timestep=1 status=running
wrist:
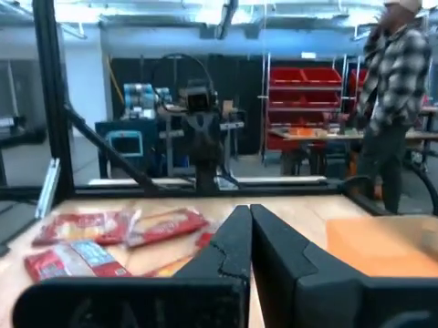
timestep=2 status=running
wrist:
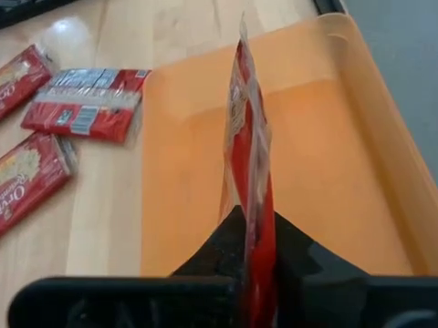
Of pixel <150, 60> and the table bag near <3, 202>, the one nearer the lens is the table bag near <3, 202>.
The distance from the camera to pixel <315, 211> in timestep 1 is 2.2 feet.
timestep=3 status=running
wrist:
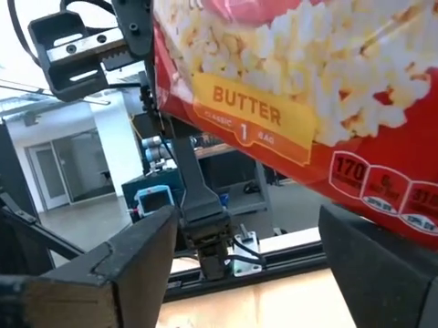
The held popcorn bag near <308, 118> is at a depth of 0.3 feet.
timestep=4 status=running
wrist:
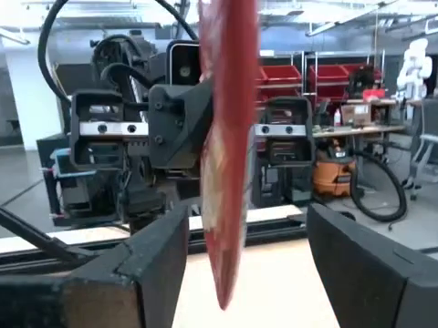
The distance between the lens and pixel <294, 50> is 14.8 feet.
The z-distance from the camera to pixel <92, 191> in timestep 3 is 16.2 feet.
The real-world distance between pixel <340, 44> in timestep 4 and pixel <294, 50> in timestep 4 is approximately 2.5 feet.
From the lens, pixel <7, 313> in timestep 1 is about 1.2 feet away.
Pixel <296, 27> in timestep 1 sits 15.2 feet from the camera.
